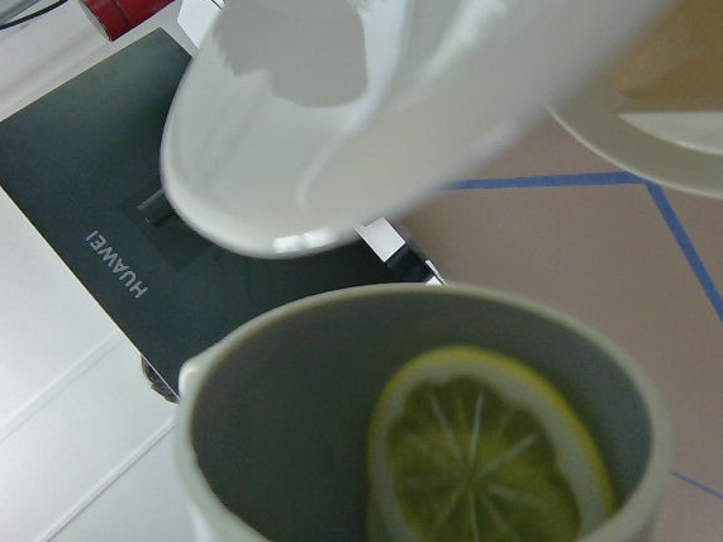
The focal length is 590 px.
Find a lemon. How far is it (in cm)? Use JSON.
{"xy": [489, 467], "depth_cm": 13.9}
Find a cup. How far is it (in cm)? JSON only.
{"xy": [262, 442], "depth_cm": 13.9}
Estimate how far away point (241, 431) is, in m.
0.133
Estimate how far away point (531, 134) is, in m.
0.418
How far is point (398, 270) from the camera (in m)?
0.910
